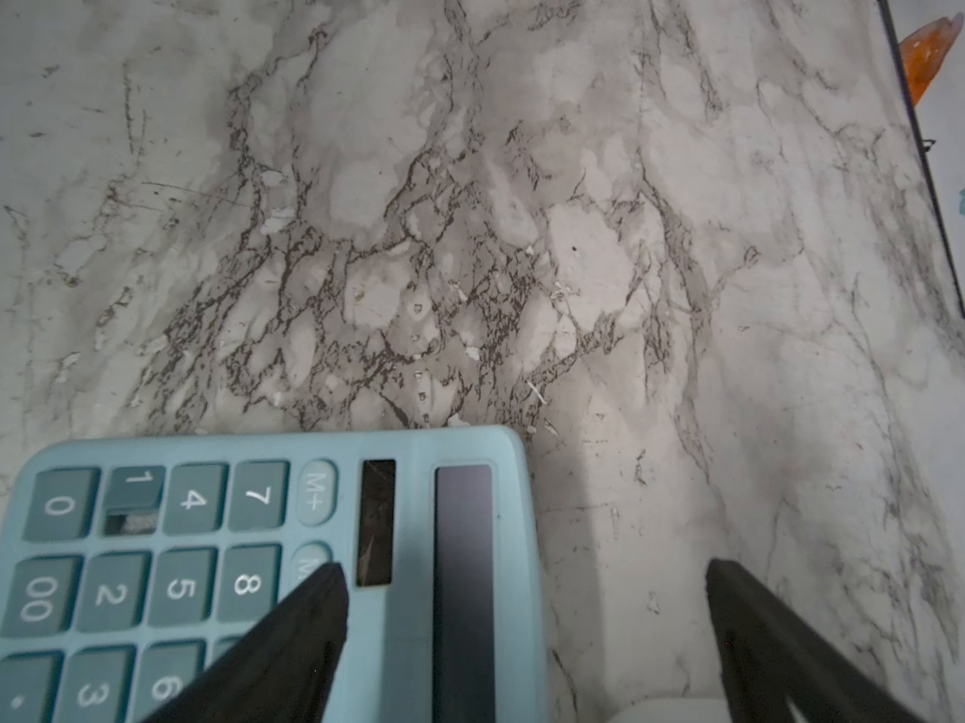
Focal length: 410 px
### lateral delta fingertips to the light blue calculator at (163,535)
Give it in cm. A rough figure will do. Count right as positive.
-10

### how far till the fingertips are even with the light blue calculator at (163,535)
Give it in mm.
14

